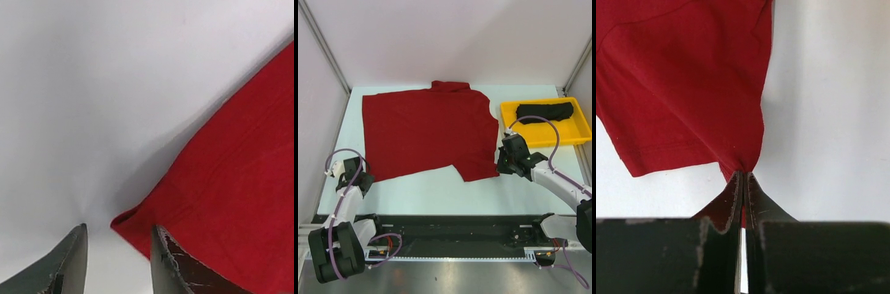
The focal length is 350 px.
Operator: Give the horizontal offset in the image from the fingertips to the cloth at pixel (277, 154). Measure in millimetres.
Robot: Best guess: 77 mm right.
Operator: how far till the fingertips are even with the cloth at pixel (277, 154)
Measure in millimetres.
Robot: That'd be 39 mm.
